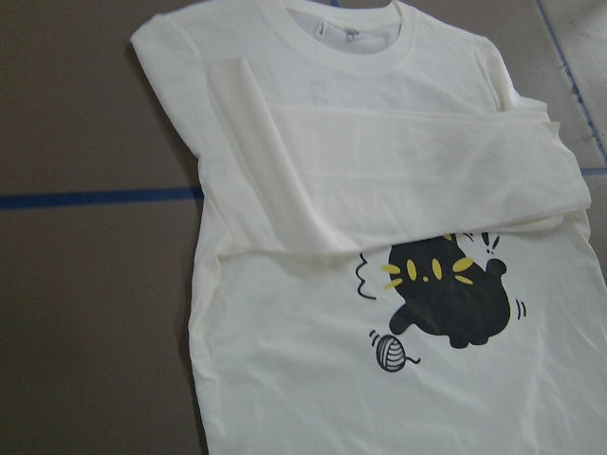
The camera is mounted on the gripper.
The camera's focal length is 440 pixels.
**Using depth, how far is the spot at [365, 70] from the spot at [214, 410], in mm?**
roughly 352 mm

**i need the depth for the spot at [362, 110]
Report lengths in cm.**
It's 43.7 cm away.

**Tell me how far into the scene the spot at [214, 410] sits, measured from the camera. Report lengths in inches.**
About 11.5 in from the camera.

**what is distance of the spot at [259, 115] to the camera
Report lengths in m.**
I'd estimate 0.378 m.

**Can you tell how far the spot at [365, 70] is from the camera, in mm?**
It's about 458 mm away.

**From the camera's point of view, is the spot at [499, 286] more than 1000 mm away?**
no

